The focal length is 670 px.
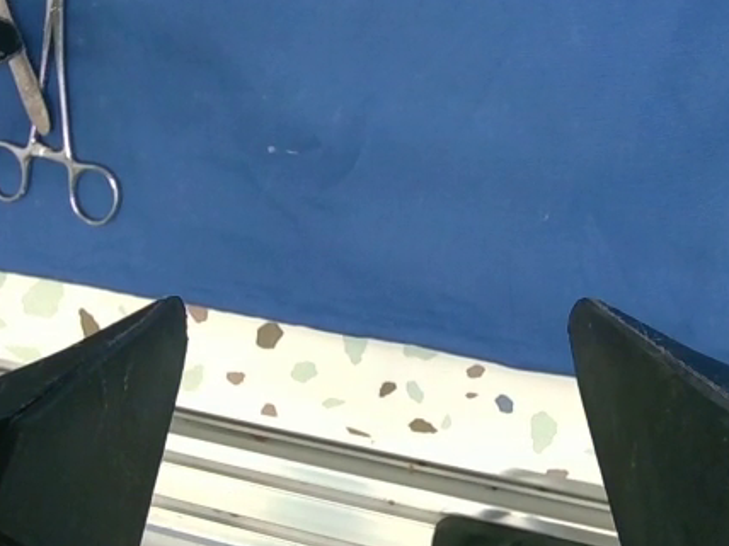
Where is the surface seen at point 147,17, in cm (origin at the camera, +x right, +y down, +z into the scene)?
(-9.9, -11.7, 30.1)

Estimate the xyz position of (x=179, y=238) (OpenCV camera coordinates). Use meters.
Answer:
(-0.090, -0.017, 0.329)

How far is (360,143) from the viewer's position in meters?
0.29

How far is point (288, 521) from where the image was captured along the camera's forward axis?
1.191 feet

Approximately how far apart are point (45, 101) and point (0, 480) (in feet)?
0.95

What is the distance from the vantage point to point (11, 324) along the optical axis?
37.5 cm

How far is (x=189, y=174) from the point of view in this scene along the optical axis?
12.50 inches

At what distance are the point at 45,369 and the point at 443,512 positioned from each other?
0.906ft

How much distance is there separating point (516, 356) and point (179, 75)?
198mm

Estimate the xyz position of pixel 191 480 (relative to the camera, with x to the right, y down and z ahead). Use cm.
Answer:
(-9.3, 11.2, 37.1)

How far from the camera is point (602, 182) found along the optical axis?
0.27 m

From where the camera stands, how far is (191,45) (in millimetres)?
299

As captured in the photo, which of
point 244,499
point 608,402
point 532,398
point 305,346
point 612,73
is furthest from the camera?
point 244,499

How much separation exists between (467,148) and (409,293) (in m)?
0.07

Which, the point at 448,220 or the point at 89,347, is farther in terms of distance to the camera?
the point at 448,220

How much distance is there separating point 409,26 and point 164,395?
0.648 feet

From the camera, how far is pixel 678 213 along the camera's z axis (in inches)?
10.47

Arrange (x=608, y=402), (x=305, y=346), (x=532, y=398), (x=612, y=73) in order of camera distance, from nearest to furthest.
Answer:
(x=608, y=402) < (x=612, y=73) < (x=532, y=398) < (x=305, y=346)

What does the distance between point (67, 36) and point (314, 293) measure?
16.9cm

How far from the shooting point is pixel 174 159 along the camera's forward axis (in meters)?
0.32

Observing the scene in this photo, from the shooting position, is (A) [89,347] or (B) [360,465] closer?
(A) [89,347]

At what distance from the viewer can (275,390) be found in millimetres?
346

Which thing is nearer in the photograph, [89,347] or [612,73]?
[89,347]
